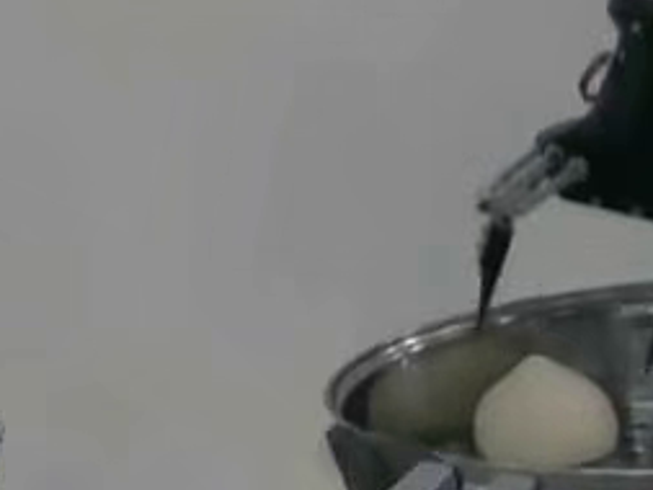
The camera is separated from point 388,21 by 70.0 centimetres.
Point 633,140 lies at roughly 46.0 centimetres from the camera.
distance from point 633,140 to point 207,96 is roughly 34.4 centimetres
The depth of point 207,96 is 69.2 centimetres.
